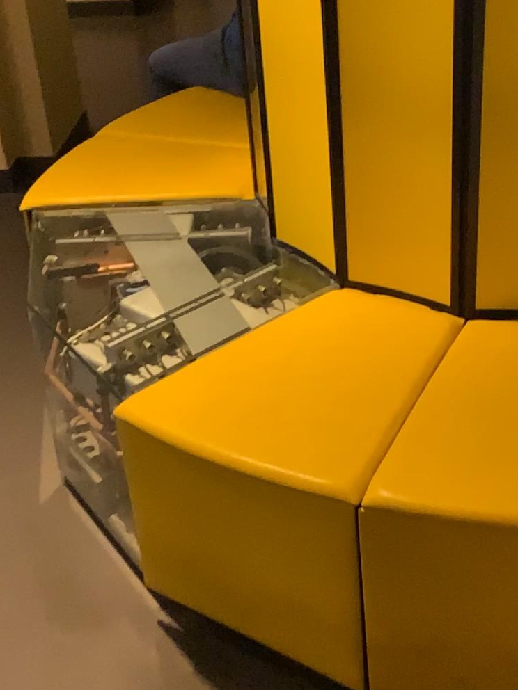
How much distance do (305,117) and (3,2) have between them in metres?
2.14

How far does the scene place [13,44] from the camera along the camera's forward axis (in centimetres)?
404

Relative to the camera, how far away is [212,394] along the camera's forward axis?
195cm

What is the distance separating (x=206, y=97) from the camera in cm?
346

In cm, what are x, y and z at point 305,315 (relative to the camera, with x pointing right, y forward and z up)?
(9, 215, 6)

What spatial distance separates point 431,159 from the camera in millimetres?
2040

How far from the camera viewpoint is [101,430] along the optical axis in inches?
89.5

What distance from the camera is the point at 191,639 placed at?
213 centimetres

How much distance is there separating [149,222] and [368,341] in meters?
0.85

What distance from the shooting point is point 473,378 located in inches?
75.7

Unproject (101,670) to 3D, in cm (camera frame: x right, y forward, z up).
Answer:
(-29, 209, -60)

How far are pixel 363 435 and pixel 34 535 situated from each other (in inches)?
37.6

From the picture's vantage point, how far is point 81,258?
8.73 feet

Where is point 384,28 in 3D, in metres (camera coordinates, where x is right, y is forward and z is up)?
(0.22, 1.96, 0.57)

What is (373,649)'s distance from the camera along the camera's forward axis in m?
1.83
